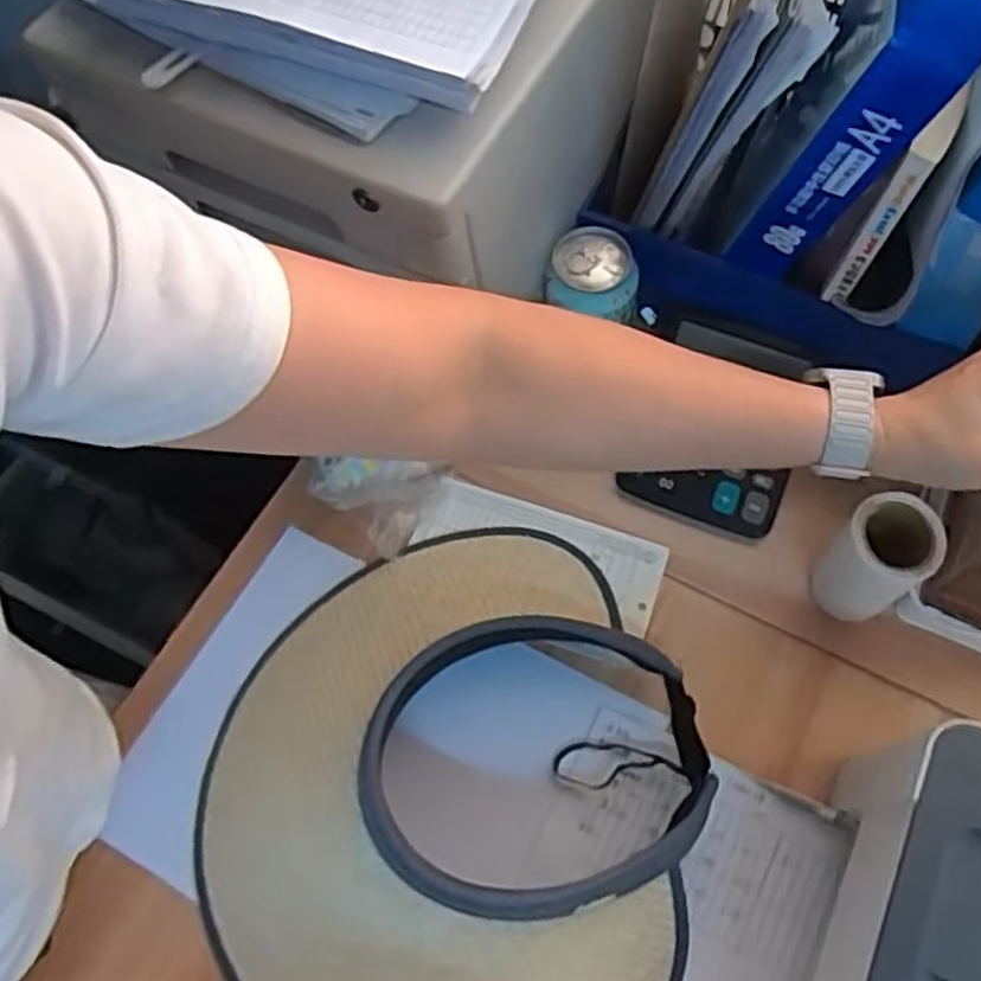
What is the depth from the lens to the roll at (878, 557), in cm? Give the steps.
Opposite edges: (824, 612), (930, 506)
Physical size across the line of sight ≈ 9.7 cm
Apparent size = √((930 − 824)² + (612 − 506)²) = 150 px
Focal length ≈ 840 px
Depth = focal length × physical size / apparent size = 840 × 9.7 / 150 = 54.3 cm
